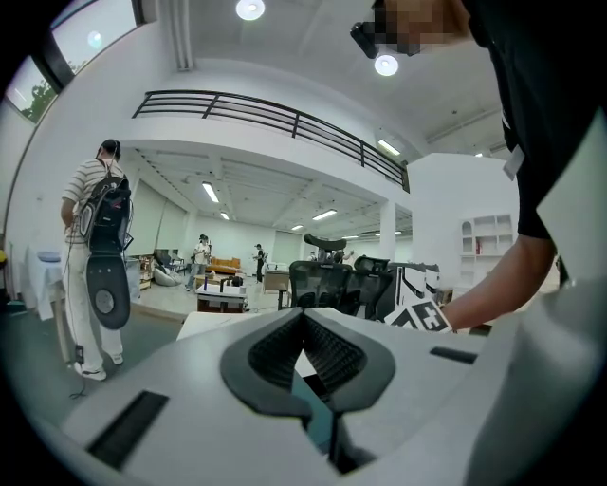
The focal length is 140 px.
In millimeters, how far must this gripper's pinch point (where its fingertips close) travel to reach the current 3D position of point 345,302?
1520

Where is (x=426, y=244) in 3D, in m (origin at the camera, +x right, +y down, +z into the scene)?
(2.785, 0.112, 2.609)

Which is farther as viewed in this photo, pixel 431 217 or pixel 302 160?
pixel 431 217

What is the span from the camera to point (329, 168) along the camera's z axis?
88.50 inches

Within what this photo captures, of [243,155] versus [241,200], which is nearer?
[243,155]

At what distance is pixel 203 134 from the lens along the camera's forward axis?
1.548 meters

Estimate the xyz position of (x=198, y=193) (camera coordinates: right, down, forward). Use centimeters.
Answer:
(-327.1, -147.5, 387.8)

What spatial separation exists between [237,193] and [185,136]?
2385 mm

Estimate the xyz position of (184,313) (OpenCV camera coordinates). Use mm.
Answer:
(-2317, 1474, 2182)

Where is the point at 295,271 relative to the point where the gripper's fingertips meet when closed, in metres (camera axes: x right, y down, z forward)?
(-0.054, 0.192, 0.951)

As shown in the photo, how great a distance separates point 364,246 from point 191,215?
302.51 inches

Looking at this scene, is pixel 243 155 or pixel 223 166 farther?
pixel 223 166

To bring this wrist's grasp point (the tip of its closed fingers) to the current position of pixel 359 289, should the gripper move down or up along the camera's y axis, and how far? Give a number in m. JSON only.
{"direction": "down", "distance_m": 0.448}

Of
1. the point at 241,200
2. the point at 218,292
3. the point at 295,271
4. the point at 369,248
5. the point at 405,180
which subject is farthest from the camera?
the point at 369,248

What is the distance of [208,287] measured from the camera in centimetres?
169.4

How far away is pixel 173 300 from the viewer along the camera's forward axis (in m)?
2.554

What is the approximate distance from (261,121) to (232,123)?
20.74 inches

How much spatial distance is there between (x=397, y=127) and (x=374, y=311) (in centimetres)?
522.6

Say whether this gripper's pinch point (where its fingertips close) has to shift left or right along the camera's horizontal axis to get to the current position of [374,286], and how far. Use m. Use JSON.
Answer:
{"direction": "right", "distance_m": 0.724}

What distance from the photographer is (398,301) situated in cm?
181.9

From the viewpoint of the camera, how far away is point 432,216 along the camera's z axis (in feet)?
8.254

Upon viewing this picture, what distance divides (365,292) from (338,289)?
1.250 ft

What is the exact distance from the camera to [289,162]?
2045mm

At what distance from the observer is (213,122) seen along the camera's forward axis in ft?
5.206

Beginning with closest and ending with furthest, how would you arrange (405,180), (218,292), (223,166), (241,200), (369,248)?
1. (218,292)
2. (223,166)
3. (405,180)
4. (241,200)
5. (369,248)

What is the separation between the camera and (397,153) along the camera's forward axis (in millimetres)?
4913

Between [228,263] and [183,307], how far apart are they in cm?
305.5
